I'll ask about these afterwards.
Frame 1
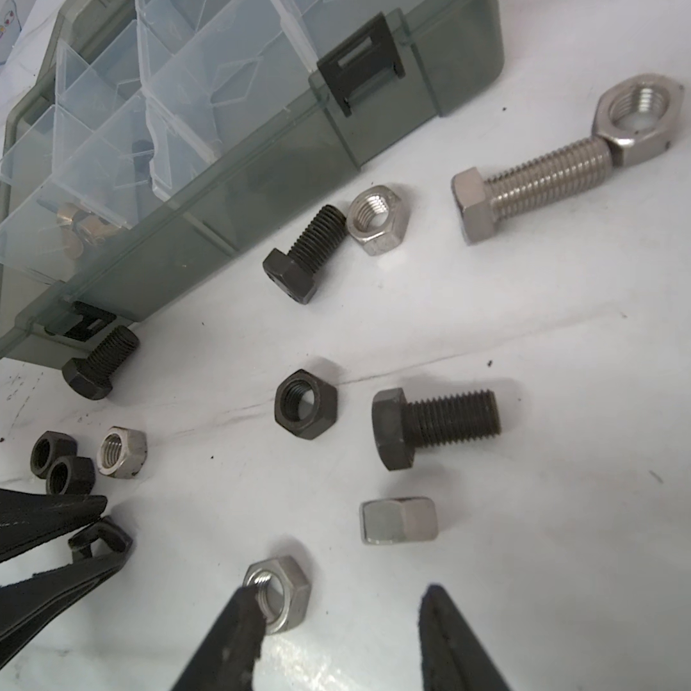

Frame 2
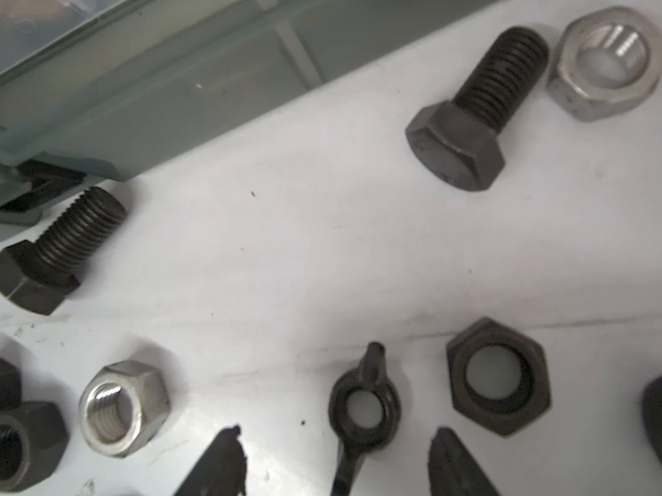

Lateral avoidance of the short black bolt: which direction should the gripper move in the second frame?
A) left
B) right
B
